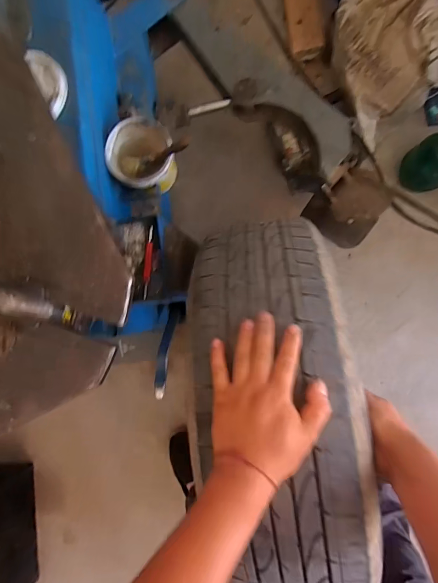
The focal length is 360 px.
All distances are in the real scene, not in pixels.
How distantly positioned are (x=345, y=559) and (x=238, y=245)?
405mm

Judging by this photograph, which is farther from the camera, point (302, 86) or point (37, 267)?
point (302, 86)

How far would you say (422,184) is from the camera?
0.941 meters

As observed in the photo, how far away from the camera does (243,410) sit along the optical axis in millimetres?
367

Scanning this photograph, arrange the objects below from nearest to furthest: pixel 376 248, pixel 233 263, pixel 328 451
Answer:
pixel 328 451 → pixel 233 263 → pixel 376 248

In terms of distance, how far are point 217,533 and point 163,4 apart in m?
1.012

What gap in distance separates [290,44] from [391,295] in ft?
2.584

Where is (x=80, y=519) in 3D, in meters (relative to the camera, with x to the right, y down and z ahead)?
(-0.471, 0.776, 1.211)

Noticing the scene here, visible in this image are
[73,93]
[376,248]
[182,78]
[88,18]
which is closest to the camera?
[73,93]

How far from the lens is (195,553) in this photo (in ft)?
0.985

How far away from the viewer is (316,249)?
1.618ft

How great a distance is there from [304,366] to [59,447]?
1.078 metres

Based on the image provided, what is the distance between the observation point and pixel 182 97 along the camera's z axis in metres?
1.128

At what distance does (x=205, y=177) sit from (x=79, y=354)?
88.8 cm

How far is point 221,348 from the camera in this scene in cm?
41.6

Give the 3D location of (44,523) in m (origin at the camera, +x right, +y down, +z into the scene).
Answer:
(-0.570, 0.757, 1.160)

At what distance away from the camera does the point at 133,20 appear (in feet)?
2.669

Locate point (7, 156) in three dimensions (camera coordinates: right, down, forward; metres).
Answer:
(-0.251, -0.160, 0.421)

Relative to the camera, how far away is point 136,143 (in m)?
0.678

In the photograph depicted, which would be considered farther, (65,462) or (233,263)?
(65,462)

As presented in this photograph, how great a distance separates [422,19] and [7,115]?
93.6 cm

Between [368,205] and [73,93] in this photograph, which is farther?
[368,205]

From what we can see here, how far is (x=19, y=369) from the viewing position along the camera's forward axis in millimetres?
412
